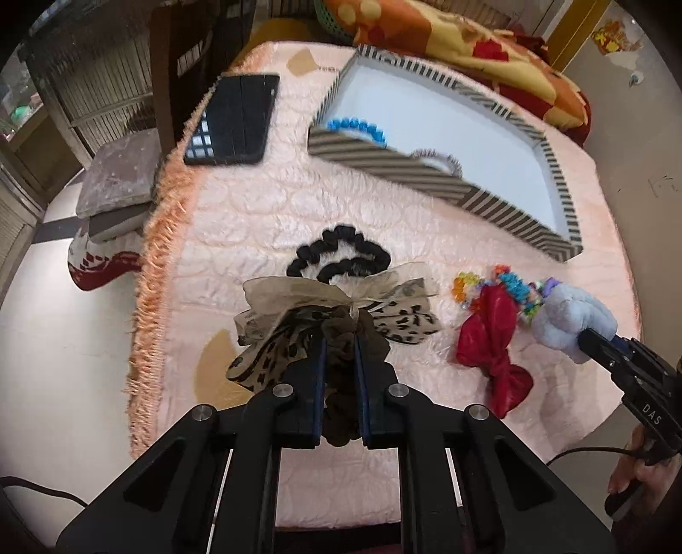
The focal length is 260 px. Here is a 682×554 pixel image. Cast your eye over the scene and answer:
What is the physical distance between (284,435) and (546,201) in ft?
1.301

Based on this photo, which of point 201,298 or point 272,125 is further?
point 272,125

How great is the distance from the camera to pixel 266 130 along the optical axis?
0.692ft

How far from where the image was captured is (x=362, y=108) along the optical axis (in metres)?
0.246

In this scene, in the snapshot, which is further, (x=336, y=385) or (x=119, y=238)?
(x=119, y=238)

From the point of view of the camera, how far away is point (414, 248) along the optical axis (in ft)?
0.661

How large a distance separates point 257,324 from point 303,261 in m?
0.077

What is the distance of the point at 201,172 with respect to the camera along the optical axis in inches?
7.48

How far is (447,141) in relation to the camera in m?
0.256

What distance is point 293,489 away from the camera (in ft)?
0.429

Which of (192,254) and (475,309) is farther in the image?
(475,309)

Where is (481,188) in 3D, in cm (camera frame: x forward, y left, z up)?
(19.1, -12.2, 7.7)

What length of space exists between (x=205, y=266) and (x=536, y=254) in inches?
12.64

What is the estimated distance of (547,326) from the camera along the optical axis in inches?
6.03

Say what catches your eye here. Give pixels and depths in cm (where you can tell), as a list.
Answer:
- red bow (490, 341): 16.7 cm
- black scrunchie (341, 256): 19.0 cm
- grey cushion (119, 175)
- black phone (235, 119): 20.8 cm
- leopard-print bow (341, 315): 11.7 cm

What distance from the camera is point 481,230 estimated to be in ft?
0.730

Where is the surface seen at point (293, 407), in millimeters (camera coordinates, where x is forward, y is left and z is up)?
(70, 13, -38)

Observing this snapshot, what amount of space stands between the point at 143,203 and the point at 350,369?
63.7cm
